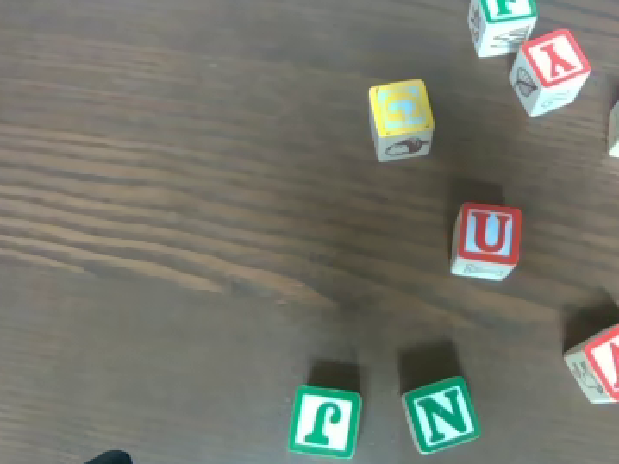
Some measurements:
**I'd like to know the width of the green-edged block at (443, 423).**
3.0 centimetres

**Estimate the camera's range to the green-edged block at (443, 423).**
25.6 centimetres

